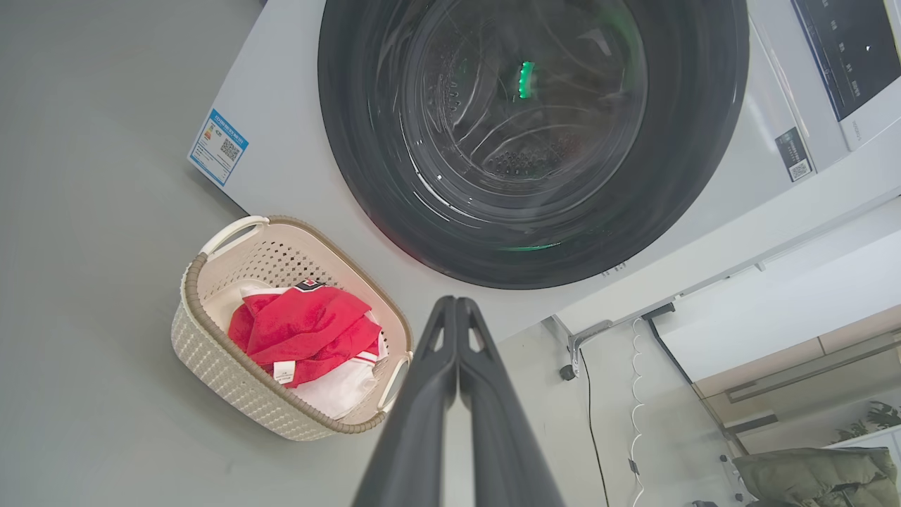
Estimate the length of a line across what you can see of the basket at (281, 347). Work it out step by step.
Actual size ≈ 22.3 cm
Endpoints: (233, 405), (352, 263)
Apparent size = √((352 − 233)² + (405 − 263)²) = 185 px
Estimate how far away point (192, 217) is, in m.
0.508
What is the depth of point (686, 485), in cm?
154.9
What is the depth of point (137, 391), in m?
0.356
